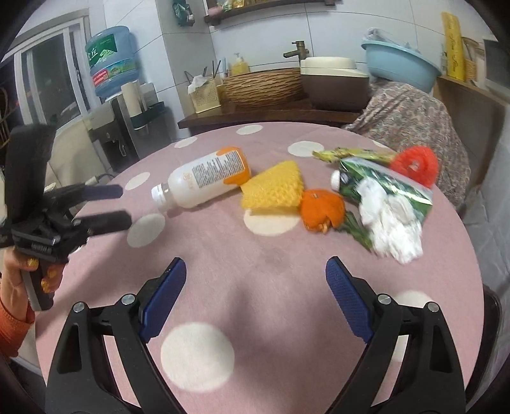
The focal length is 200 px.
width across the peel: 2.0 inches
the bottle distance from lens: 9.8 inches
